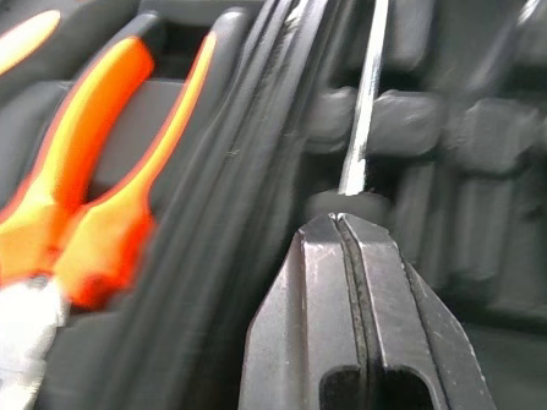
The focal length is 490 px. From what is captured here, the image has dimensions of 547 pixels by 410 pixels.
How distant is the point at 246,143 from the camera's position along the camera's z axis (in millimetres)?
120

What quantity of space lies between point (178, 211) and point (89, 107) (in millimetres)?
57

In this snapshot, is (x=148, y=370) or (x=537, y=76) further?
(x=537, y=76)

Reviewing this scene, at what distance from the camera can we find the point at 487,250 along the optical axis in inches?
4.01

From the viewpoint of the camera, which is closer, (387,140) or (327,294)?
(327,294)

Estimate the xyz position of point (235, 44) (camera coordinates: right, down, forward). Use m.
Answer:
(-0.011, -0.048, 0.146)

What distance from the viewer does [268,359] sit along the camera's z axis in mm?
61

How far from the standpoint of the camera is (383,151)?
0.12 m

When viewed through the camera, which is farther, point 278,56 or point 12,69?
point 12,69

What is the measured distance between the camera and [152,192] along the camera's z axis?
4.82 inches

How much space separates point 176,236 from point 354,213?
0.04m

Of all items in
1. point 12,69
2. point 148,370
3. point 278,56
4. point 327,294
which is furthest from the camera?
point 12,69

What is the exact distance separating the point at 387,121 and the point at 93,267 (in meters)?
0.08

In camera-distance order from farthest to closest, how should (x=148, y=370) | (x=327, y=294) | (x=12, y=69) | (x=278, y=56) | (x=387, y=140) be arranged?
1. (x=12, y=69)
2. (x=278, y=56)
3. (x=387, y=140)
4. (x=148, y=370)
5. (x=327, y=294)

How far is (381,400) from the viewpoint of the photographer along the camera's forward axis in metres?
0.06

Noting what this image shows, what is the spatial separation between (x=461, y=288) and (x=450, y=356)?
4.2cm

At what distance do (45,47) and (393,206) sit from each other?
129 mm

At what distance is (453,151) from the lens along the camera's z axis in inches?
4.45

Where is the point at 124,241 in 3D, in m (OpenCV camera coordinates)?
(-0.035, 0.009, 0.117)

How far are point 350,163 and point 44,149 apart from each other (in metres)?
0.09

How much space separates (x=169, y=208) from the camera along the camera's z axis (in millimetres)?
112

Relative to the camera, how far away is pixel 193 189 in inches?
4.54

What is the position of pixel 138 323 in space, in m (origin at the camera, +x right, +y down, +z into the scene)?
(-0.028, 0.025, 0.101)
